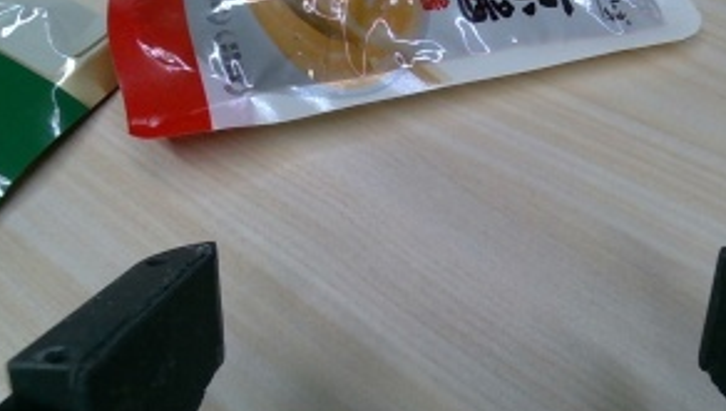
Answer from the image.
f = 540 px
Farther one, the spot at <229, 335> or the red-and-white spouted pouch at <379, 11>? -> the red-and-white spouted pouch at <379, 11>
